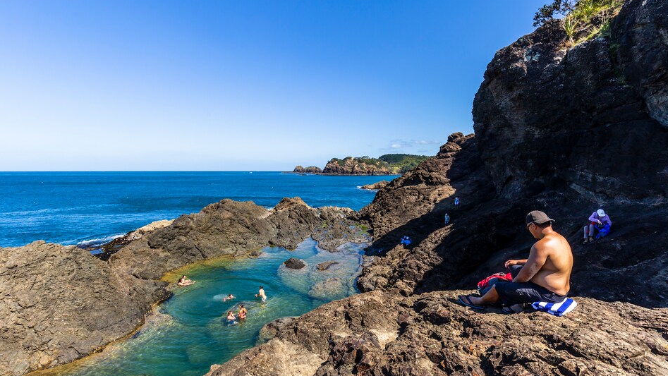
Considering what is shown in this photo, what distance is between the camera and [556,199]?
1608 cm

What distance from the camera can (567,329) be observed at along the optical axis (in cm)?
527

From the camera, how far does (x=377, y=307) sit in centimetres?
857

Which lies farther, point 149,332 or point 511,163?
point 511,163

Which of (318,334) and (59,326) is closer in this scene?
(318,334)

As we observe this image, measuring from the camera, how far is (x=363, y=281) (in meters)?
19.0

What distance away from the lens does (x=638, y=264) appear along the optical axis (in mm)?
8776

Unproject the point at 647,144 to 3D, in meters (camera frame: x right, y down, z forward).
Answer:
(12.95, -1.80, 12.24)

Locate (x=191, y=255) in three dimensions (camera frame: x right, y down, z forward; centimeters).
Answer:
(-1192, 562, 2537)

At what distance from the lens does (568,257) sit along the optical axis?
216 inches

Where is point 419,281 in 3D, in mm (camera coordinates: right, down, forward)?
(4712, 5138, 16530)

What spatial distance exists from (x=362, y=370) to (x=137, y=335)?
511 inches

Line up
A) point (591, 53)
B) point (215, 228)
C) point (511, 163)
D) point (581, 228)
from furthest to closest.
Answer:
point (215, 228), point (511, 163), point (591, 53), point (581, 228)

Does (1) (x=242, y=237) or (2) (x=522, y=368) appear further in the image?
(1) (x=242, y=237)

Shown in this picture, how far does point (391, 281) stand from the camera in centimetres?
1767

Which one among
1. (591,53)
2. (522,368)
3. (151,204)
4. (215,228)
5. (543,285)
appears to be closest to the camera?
(522,368)

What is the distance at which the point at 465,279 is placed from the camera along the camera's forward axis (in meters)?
15.1

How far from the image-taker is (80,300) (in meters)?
14.3

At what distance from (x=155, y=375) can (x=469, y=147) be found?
129 ft

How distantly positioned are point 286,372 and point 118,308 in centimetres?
1212

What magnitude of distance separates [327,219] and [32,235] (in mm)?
36739

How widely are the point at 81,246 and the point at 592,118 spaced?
43523 millimetres

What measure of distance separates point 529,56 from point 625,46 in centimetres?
567
